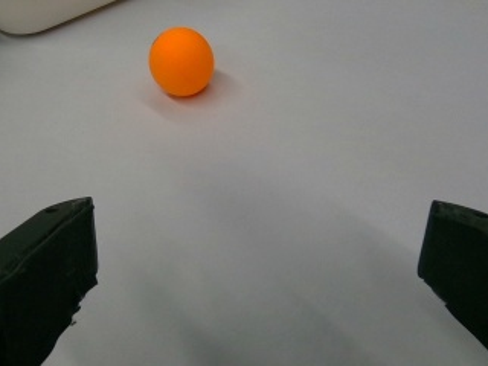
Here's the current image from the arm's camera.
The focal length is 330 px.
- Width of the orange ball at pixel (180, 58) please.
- 3.8 cm
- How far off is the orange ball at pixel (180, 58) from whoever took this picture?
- 18.9 cm
